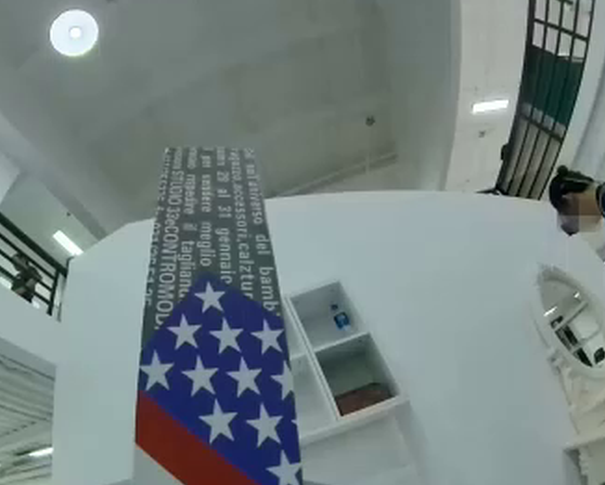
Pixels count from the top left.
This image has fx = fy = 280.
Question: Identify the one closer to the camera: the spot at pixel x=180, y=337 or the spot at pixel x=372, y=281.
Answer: The spot at pixel x=180, y=337

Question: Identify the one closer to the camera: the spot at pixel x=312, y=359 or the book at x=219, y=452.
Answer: The book at x=219, y=452

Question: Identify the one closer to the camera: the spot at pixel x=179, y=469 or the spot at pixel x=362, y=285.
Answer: The spot at pixel x=179, y=469

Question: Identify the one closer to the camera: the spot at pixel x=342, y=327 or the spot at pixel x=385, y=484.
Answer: The spot at pixel x=385, y=484

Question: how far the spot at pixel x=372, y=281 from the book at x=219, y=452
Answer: 139.4 cm

